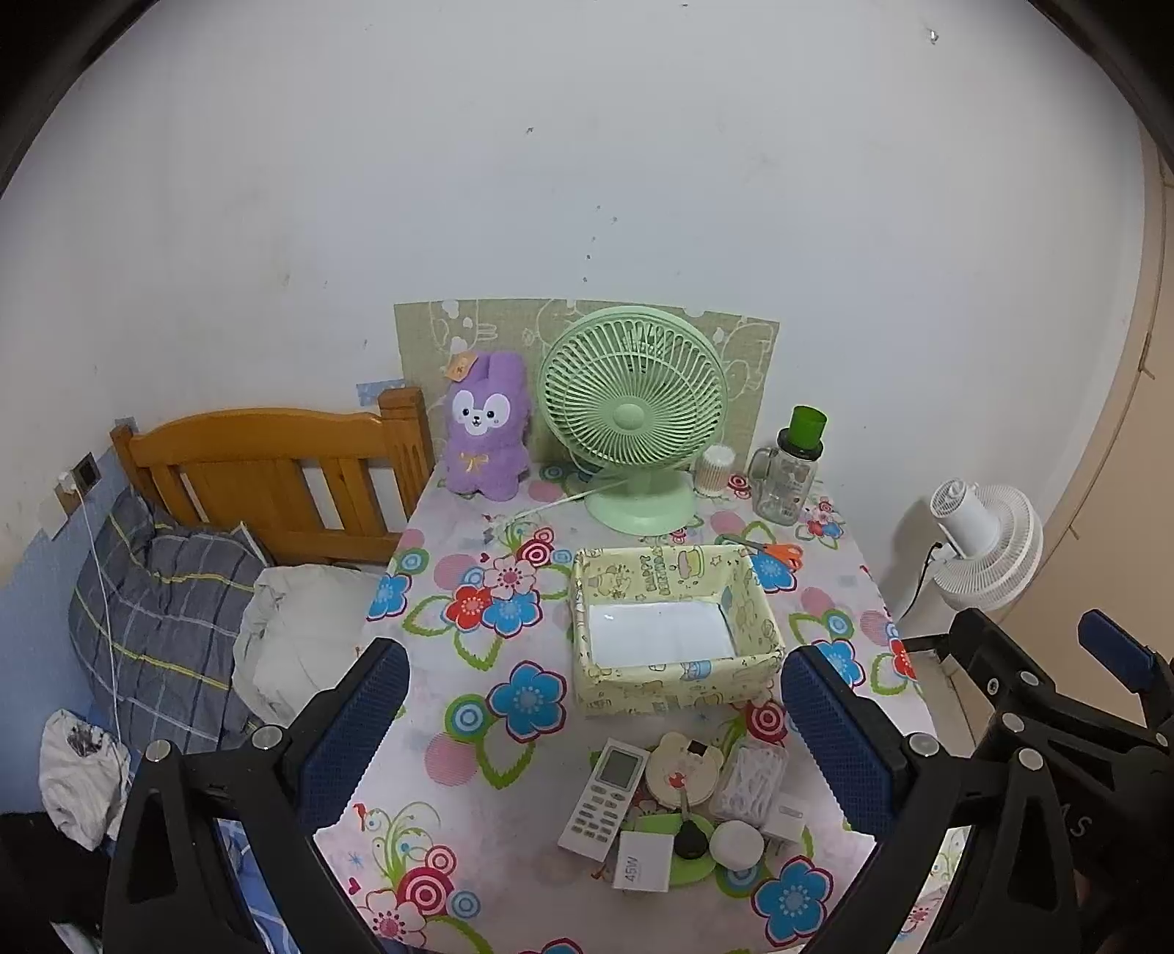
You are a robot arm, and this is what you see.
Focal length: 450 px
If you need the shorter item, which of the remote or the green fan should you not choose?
The green fan.

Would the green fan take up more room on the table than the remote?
Yes.

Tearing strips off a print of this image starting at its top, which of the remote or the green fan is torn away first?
The green fan.

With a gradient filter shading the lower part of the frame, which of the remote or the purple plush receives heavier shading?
The remote.

